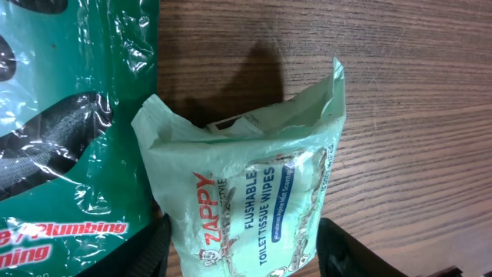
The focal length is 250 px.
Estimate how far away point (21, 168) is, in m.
0.08
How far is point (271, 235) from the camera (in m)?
0.10
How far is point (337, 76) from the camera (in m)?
0.09
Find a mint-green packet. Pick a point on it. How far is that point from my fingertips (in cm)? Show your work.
Where the fingertips would meet: pixel (243, 229), depth ≈ 9.5 cm
Mint-green packet: pixel (238, 172), depth ≈ 7.9 cm
Forward = object depth − fingertip depth = 7.9 − 9.5 = -1.6 cm
Right of the fingertips ≈ -0.1 cm
Down from the fingertips ≈ -2.4 cm
Straight-line distance = √(forward² + right² + down²) = √((-1.6)² + (-0.1)² + (-2.4)²) = 2.9 cm
